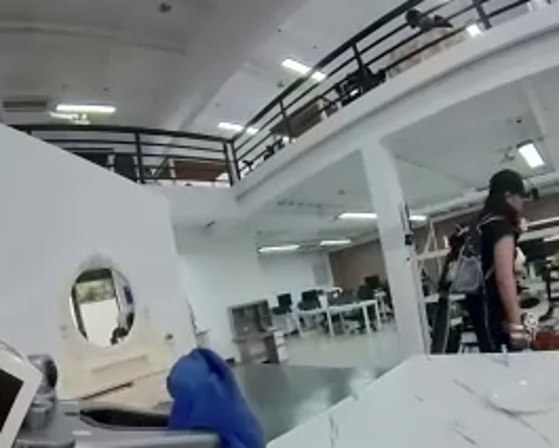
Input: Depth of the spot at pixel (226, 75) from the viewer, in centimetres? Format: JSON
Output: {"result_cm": 556.6}
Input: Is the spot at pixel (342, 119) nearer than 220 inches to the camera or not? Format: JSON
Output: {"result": true}
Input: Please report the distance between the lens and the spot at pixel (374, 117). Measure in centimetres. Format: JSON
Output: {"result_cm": 318.0}
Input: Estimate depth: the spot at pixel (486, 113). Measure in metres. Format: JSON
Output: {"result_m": 3.251}
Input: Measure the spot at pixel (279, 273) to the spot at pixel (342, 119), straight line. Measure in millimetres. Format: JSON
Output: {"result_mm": 3663}
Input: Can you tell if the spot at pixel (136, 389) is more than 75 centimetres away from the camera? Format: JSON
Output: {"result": true}
